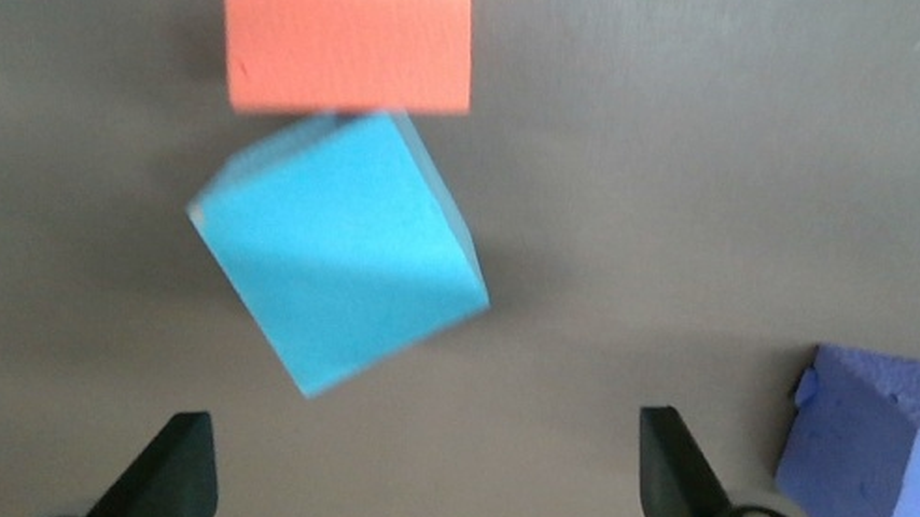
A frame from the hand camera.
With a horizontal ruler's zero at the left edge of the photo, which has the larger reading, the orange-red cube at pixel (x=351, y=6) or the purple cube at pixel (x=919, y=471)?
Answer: The purple cube
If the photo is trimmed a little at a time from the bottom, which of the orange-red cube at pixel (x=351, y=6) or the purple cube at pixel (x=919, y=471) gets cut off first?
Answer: The purple cube
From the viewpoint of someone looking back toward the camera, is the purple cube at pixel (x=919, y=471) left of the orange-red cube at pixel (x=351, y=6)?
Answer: Yes
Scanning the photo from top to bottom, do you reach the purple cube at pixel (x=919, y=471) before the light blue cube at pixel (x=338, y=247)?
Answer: No
